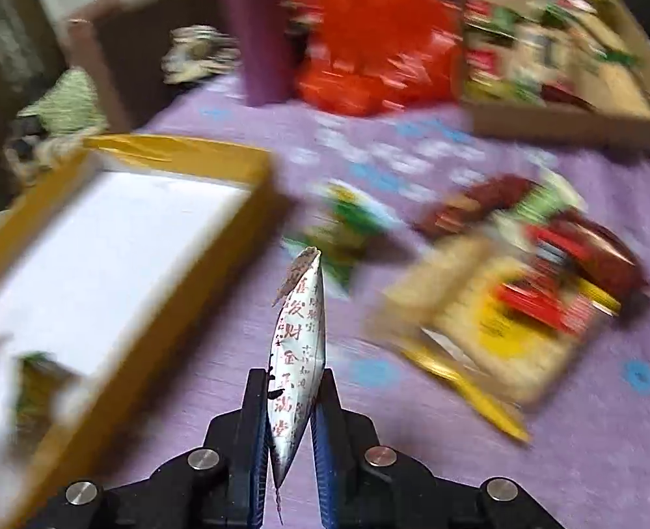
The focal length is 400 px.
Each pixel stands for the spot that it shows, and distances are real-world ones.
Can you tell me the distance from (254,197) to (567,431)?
0.232m

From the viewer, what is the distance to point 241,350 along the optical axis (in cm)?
21.9

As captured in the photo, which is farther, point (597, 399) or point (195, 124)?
point (195, 124)

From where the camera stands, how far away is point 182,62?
122.8 centimetres

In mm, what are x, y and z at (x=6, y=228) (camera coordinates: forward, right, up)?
(289, -296, 37)

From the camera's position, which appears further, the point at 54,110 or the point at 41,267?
the point at 54,110

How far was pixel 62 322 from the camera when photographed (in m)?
0.247

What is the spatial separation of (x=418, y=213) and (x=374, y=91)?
0.160 metres

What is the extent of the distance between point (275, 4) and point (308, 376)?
1.292 feet

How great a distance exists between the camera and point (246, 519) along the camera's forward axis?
6.3cm

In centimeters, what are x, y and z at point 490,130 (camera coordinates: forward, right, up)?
(30.5, 14.1, 11.2)

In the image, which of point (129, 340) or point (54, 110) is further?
point (54, 110)

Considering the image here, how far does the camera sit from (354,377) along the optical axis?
19.8cm

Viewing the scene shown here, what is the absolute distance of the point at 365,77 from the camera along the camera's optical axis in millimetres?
365

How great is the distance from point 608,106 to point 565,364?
24.9 cm

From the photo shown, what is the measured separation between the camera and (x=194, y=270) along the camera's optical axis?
0.726 feet

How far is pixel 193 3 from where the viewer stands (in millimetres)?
1244

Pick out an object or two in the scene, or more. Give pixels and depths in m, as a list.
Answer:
- tablecloth (568,479): 0.140 m
